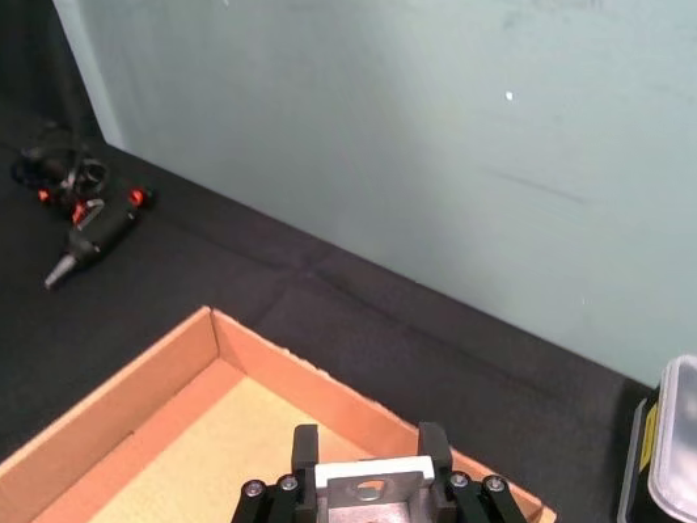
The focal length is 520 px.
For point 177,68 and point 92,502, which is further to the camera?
point 177,68

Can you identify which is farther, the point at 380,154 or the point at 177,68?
the point at 177,68

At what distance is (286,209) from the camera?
0.84m

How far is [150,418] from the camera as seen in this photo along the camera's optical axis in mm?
280

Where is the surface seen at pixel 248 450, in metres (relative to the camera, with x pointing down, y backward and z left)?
(0.101, -0.273, 0.054)

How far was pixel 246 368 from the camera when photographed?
0.999 ft

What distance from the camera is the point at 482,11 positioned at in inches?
19.99

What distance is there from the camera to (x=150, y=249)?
392mm

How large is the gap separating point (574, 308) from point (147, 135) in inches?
30.72

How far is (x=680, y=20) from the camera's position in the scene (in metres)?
0.42

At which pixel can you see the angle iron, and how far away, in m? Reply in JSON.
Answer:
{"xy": [367, 505], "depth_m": 0.146}

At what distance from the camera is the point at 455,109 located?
22.75 inches

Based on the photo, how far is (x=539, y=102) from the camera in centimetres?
52.4

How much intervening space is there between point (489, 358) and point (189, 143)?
2.368 ft

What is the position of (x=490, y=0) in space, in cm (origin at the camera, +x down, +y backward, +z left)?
(-25.1, -49.7, -13.6)

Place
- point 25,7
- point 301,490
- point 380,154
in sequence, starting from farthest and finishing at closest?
point 25,7, point 380,154, point 301,490

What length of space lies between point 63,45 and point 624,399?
927 millimetres

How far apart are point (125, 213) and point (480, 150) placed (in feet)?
1.26
